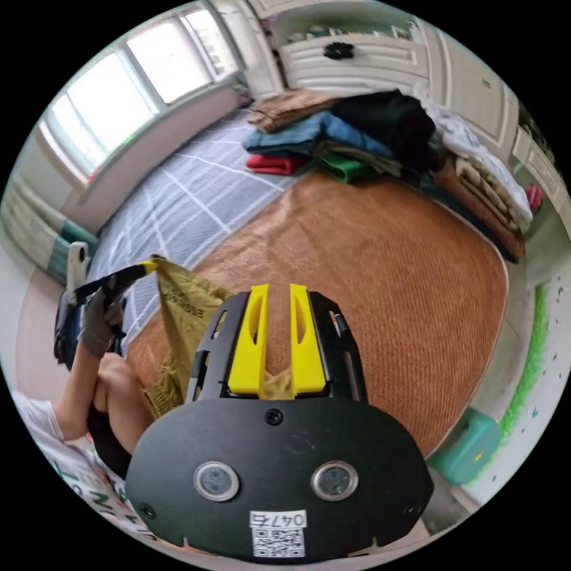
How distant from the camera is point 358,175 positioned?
385 millimetres

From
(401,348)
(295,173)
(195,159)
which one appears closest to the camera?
(401,348)

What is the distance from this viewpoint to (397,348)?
24.8cm

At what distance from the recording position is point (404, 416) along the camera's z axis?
19.5 cm

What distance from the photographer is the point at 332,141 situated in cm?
37.9

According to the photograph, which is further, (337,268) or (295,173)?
(295,173)

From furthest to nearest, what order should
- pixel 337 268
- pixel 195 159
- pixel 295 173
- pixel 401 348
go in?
pixel 195 159, pixel 295 173, pixel 337 268, pixel 401 348

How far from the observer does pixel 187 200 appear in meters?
0.597

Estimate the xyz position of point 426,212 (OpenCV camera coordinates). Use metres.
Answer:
(0.372, -0.204, 0.324)

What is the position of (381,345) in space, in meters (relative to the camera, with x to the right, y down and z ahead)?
(0.166, 0.100, 0.258)

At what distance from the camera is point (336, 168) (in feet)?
1.312

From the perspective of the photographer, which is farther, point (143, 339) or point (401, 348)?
point (143, 339)

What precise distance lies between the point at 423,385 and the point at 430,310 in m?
0.143

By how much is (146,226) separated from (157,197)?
0.912ft

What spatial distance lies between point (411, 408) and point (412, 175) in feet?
1.926

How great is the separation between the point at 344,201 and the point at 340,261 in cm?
18.3

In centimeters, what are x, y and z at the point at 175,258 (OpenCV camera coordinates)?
(-35.5, -9.6, 45.7)

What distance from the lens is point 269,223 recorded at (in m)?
0.421

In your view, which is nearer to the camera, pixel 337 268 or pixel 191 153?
pixel 337 268

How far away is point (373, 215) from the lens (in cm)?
35.6

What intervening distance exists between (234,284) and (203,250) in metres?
0.171

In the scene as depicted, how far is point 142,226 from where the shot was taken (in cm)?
63.4

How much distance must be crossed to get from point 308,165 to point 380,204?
291 millimetres
